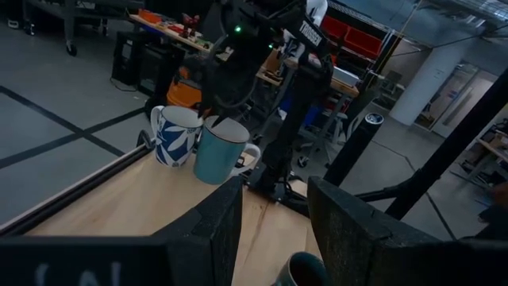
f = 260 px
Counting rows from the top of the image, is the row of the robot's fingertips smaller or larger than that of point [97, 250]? smaller
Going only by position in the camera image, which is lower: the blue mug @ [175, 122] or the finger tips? the finger tips
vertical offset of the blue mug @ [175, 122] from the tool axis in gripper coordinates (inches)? down: 2.8 inches
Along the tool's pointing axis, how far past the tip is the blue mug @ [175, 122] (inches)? ~15.0 inches
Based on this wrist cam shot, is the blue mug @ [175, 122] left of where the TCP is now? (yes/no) yes
